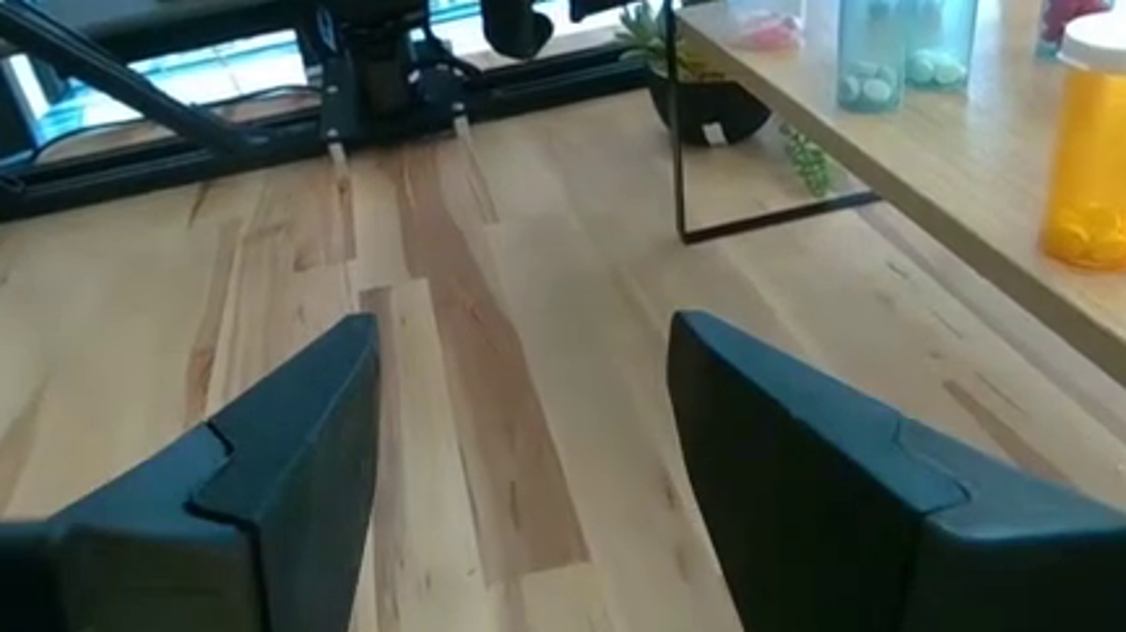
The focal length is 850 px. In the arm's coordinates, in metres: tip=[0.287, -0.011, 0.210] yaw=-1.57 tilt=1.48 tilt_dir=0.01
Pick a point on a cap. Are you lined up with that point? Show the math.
Cap: pixel (1122, 45)
Where the gripper would land if it went straight down: below the picture
Error right in the picture ≈ 0.141 m
Error up in the picture ≈ 0.096 m
Picture right, in the arm's axes = (cos(yaw), sin(yaw)) = (cos(-1.57), sin(-1.57)) = (0.001, -1.000)
Picture up, in the arm's axes = (-sin(yaw), cos(yaw)) = (1.000, 0.001)
Move = error right × picture right + error up × picture up = 0.141 × (0.001, -1.000) + 0.096 × (1.000, 0.001) = (0.096, -0.141) m
Target = tip + move = (0.287, -0.011) + (0.096, -0.141) = (0.383, -0.152) m
Distance to move = √(0.096² + (-0.141)²) = 0.171 m
Lined up (within 0.02 m)? 0.171 ≥ 0.02, so no
